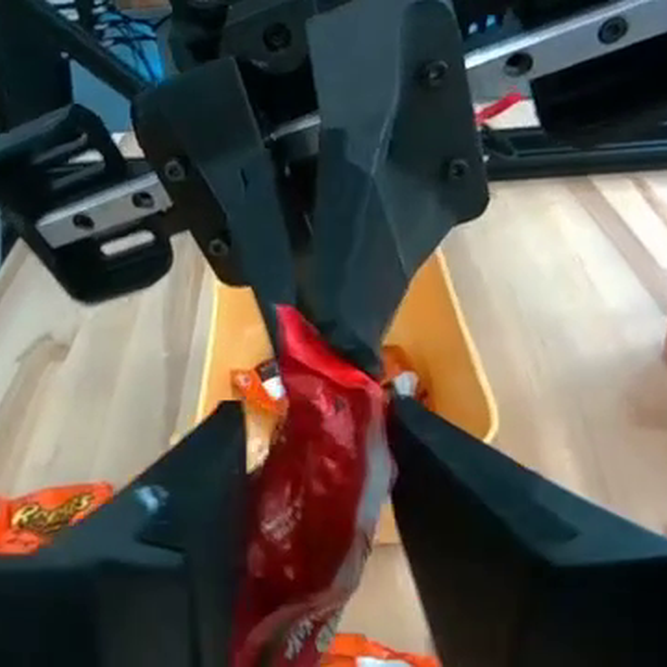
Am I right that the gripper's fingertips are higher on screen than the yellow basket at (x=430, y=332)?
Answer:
no
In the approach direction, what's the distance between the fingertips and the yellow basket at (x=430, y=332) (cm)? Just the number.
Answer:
23.7
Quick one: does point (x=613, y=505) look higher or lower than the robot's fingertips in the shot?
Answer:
lower
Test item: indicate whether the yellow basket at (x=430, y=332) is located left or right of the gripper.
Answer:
right
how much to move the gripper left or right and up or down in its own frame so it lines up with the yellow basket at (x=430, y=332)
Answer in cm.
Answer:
right by 8.2 / down by 7.1
